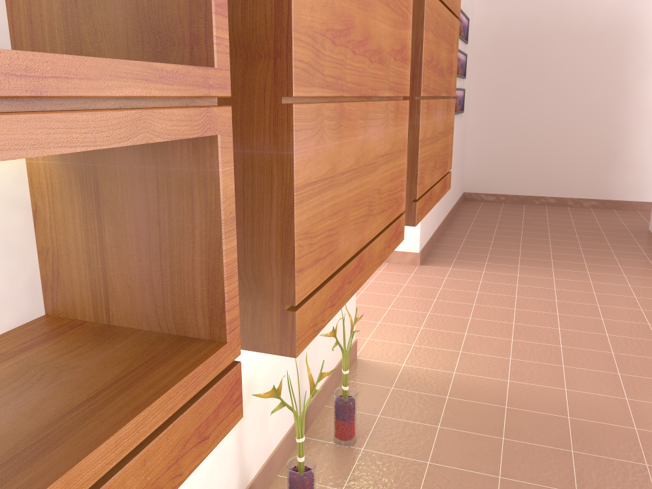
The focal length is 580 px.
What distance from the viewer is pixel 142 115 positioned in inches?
21.5

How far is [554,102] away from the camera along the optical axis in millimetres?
6539

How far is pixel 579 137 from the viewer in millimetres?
6540

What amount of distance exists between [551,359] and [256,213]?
2.31m

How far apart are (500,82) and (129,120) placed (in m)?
6.75

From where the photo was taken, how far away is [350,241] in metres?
1.25

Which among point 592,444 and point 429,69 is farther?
point 592,444

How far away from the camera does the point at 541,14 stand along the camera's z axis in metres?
6.38

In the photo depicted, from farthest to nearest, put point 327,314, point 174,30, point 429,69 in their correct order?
point 429,69 → point 327,314 → point 174,30

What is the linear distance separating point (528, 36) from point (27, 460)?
273 inches

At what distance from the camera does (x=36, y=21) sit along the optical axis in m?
0.73

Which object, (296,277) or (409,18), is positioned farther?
(409,18)

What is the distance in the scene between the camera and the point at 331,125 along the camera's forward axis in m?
1.07

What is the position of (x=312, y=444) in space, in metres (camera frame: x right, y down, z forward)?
(-0.05, 0.73, 2.12)

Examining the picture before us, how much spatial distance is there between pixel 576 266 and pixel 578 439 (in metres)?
2.46

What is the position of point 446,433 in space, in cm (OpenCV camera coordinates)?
(46, 71, 220)

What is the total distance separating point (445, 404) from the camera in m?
2.41

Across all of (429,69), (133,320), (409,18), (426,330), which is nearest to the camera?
(133,320)

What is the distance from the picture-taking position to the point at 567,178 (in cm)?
668

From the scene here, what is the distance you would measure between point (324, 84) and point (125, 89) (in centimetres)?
54

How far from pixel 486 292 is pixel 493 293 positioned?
5 cm

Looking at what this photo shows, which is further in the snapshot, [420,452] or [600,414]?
[600,414]

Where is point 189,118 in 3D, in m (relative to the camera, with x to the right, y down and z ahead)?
(-0.15, -0.14, 0.62)
